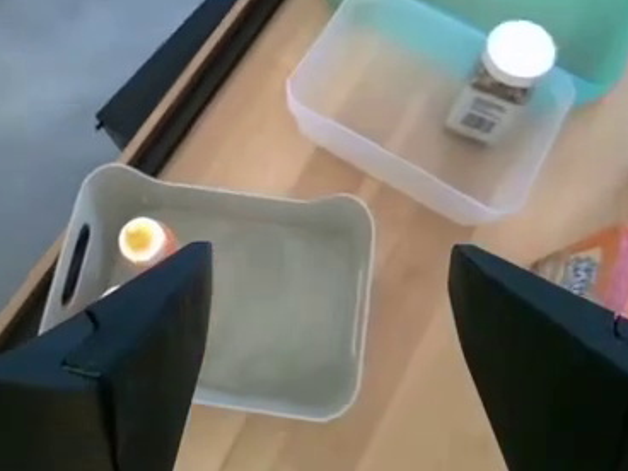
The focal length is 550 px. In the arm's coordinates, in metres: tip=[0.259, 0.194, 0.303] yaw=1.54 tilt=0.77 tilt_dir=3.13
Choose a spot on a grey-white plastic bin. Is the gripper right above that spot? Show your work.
Grey-white plastic bin: at (282, 367)
Where the gripper would land: (301, 374)
Offset right in the picture ~ -0.014 m
Offset up in the picture ~ 0.005 m
Picture right, in the arm's axes = (cos(yaw), sin(yaw)) = (cos(1.54), sin(1.54)) = (0.031, 1.000)
Picture up, in the arm's axes = (-sin(yaw), cos(yaw)) = (-1.000, 0.031)
Move = offset right * picture right + offset up * picture up = -0.014 * (0.031, 1.000) + 0.005 * (-1.000, 0.031) = (-0.005, -0.014) m
Goal = tip + move = (0.259, 0.194) + (-0.005, -0.014) = (0.254, 0.180) m
Distance to move = sqrt((-0.005)**2 + (-0.014)**2) = 0.015 m
Lined up (within 0.02 m)? 0.015 < 0.02, so yes
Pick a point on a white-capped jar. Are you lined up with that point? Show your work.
White-capped jar: at (521, 52)
Where the gripper would land: (301, 374)
Offset right in the picture ~ 0.146 m
Offset up in the picture ~ 0.193 m
Picture right, in the arm's axes = (cos(yaw), sin(yaw)) = (cos(1.54), sin(1.54)) = (0.031, 1.000)
Picture up, in the arm's axes = (-sin(yaw), cos(yaw)) = (-1.000, 0.031)
Move = offset right * picture right + offset up * picture up = 0.146 * (0.031, 1.000) + 0.193 * (-1.000, 0.031) = (-0.188, 0.152) m
Goal = tip + move = (0.259, 0.194) + (-0.188, 0.152) = (0.071, 0.346) m
Distance to move = sqrt((-0.188)**2 + 0.152**2) = 0.242 m
Lined up (within 0.02 m)? 0.242 >= 0.02, so no
